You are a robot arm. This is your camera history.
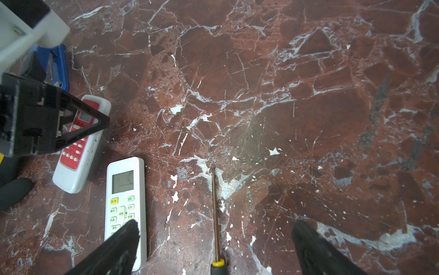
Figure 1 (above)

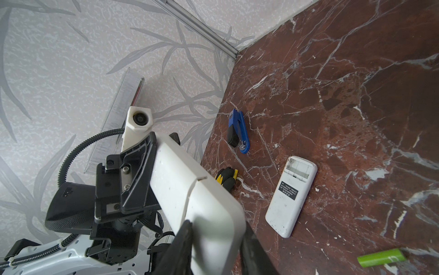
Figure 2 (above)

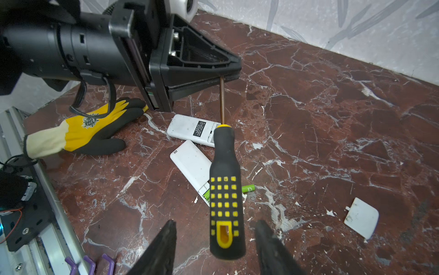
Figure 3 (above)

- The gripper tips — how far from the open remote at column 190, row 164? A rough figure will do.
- 21cm
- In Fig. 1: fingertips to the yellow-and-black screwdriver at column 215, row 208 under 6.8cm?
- No
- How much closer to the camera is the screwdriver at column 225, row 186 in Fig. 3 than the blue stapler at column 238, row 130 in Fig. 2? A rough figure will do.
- 36cm
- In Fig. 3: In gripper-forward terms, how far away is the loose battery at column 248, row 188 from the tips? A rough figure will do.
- 15cm
